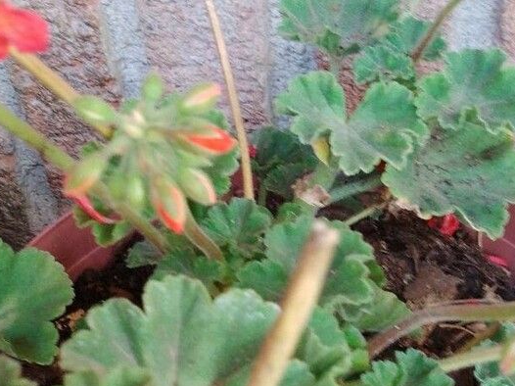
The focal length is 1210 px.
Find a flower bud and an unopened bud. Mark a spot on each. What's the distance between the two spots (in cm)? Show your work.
Flower bud: pixel (210, 140), depth ≈ 35.1 cm
Unopened bud: pixel (168, 203), depth ≈ 34.8 cm
Difference across the image ≈ 2.2 cm
Depth difference = 35.1 − 34.8 = 0.3 cm
Distance = √(difference across the image² + depth difference²) = √(2.2² + 0.3²) = 2.2 cm
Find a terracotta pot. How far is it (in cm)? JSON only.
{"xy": [74, 247], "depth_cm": 56.5}
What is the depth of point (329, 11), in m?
0.537
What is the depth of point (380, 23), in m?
0.531
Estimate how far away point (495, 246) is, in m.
0.605
